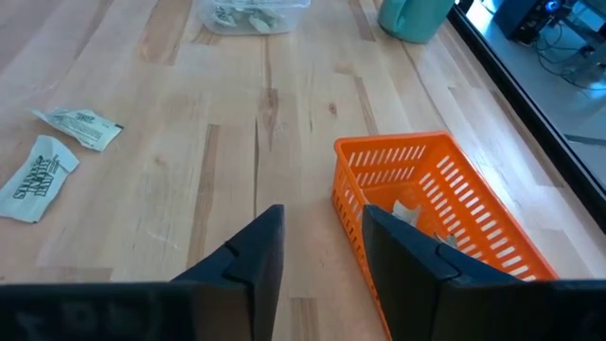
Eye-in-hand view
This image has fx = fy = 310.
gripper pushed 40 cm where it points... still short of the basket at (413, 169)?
Nope.
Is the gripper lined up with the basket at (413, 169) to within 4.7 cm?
Nope.
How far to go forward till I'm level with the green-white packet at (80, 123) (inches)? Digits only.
5.7
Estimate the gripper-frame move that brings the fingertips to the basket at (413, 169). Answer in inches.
right by 3.6, down by 1.7, forward by 6.5
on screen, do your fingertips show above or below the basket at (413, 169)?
Below.
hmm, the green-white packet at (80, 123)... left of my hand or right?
left
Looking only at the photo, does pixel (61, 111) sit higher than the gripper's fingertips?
Yep.
